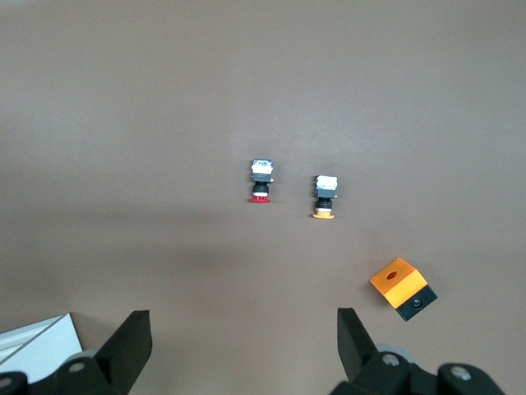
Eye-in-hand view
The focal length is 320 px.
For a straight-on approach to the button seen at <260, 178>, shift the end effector 0.8 centimeters right and 4.8 centimeters up.
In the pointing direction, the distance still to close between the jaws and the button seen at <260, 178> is 41.1 centimeters.
